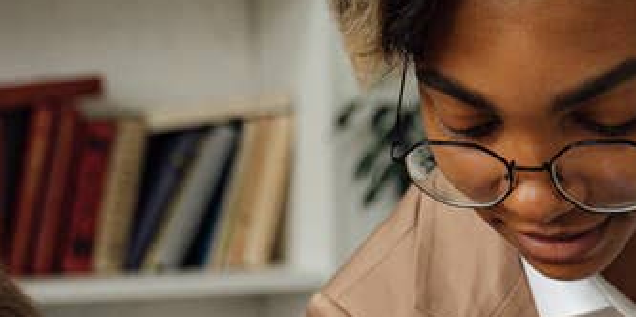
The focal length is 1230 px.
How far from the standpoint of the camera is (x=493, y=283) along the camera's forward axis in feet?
3.18

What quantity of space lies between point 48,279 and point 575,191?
123cm

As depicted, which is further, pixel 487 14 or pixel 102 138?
pixel 102 138

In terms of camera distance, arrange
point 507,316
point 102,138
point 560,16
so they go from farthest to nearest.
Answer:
point 102,138 → point 507,316 → point 560,16

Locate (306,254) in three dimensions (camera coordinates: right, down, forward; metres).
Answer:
(-0.02, 0.15, 1.93)

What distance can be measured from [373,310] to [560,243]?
21 cm

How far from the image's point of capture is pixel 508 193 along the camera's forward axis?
2.56 ft

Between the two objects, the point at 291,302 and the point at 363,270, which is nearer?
the point at 363,270

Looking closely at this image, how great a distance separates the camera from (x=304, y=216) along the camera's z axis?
76.0 inches

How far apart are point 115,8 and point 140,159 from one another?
29cm

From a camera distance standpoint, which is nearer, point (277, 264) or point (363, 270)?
point (363, 270)

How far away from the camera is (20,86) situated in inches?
73.4

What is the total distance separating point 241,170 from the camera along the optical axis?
1.95 m

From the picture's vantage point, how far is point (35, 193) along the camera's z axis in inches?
73.6

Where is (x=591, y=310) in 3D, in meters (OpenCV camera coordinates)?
(0.21, 0.12, 0.95)

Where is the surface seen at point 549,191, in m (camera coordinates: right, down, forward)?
(0.15, 0.02, 0.77)

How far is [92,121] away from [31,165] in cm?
12

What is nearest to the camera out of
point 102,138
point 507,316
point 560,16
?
point 560,16

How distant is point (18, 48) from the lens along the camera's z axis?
2.01 m

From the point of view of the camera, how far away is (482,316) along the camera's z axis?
954mm

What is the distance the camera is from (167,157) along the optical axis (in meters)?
1.92

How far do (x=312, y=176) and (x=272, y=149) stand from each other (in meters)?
0.09
